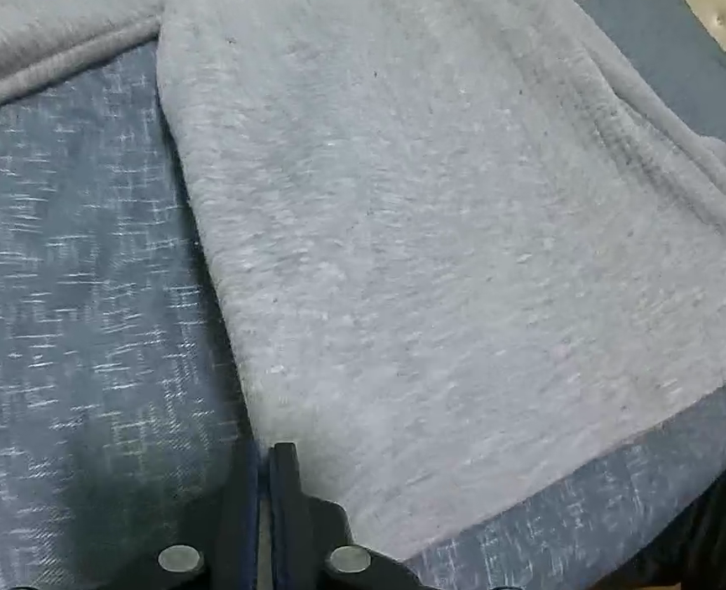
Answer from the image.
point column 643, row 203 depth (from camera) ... 39 cm
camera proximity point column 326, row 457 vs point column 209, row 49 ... point column 326, row 457
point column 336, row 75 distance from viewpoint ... 29 cm
